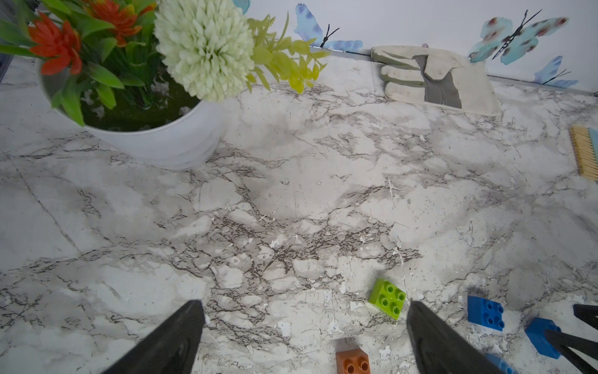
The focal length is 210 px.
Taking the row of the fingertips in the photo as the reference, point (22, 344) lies below it.
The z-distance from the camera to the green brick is 25 cm.
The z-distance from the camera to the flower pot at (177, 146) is 19 cm.
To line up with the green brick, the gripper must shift right.
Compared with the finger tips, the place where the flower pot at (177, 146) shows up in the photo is higher.
